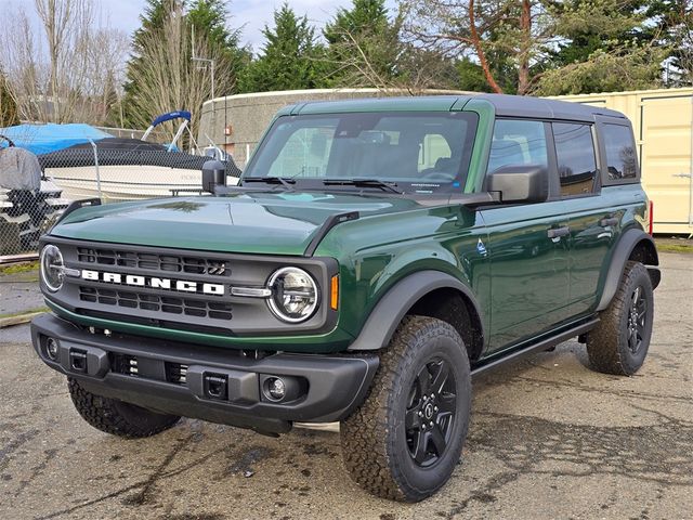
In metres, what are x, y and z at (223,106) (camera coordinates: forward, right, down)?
(29.77, -4.43, -5.52)

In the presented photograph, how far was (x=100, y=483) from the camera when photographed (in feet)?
13.0

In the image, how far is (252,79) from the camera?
140 ft

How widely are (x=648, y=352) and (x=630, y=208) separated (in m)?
1.42

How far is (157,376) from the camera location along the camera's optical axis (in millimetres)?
3469

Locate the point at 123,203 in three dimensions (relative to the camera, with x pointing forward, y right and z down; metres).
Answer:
(4.24, -1.14, -0.29)

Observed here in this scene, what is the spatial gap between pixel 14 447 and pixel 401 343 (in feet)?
7.65

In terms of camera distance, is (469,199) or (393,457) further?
(469,199)

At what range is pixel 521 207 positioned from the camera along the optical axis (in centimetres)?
456

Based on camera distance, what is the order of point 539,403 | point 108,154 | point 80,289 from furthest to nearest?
1. point 108,154
2. point 539,403
3. point 80,289

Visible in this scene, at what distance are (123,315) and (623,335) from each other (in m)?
3.56

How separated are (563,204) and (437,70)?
800 inches

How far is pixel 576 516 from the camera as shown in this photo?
3588 millimetres

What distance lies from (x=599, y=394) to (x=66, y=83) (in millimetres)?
32159

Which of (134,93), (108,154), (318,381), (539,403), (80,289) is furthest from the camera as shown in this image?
(134,93)

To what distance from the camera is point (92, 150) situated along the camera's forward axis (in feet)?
50.5

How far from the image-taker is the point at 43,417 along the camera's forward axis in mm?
4992

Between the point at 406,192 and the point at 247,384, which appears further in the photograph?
the point at 406,192

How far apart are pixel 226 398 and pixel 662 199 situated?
1288 cm

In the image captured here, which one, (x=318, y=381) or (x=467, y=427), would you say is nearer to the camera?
(x=318, y=381)

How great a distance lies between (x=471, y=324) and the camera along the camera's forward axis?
4184 mm

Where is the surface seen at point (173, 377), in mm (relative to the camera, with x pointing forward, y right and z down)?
(3449, -721, 490)

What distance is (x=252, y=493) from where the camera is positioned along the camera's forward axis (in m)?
3.83
